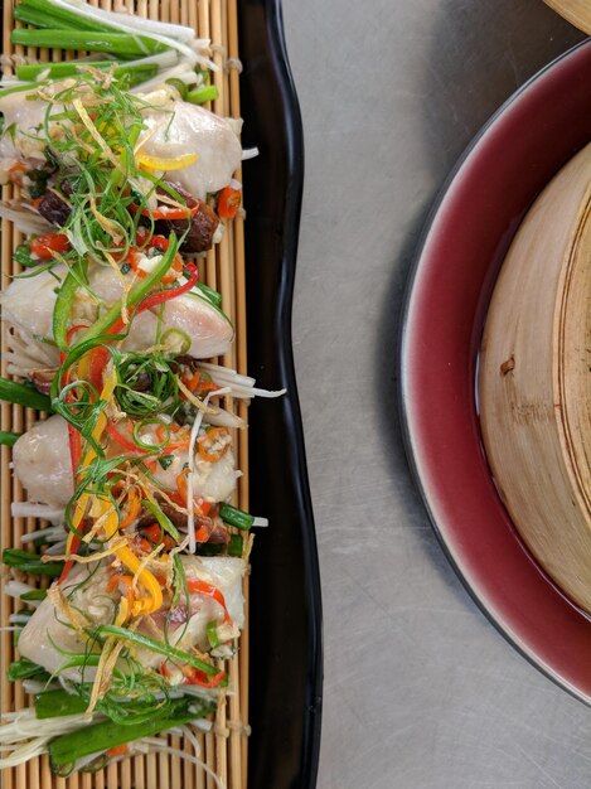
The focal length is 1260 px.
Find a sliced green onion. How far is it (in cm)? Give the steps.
Location: (122, 734)
Endpoints: (49, 755), (213, 705)
Size in the image = √((213 − 49)² + (755 − 705)²) = 171 px
Actual size ≈ 6.9 cm
Distance from the camera = focal length × actual size ÷ size in the image = 1260 × 6.9 ÷ 171 = 50.8 cm
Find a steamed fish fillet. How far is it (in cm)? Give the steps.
Location: (105, 606)
Endpoints: (19, 639), (241, 591)
Size in the image = √((241 − 19)² + (639 − 591)²) = 227 px
Actual size ≈ 8.9 cm
Distance from the camera = focal length × actual size ÷ size in the image = 1260 × 8.9 ÷ 227 = 49.4 cm
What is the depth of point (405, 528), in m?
0.596
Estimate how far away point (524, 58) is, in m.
0.600
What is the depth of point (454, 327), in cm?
54.6
